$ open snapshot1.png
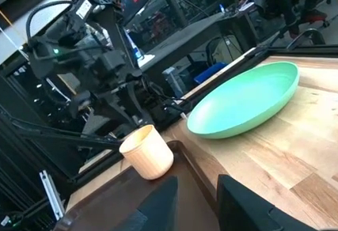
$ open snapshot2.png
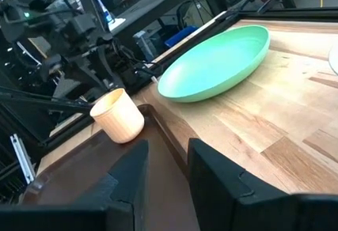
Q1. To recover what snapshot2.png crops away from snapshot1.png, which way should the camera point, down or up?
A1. up

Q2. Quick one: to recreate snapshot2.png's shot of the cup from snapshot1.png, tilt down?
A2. yes

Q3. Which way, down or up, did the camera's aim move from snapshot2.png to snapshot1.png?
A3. up

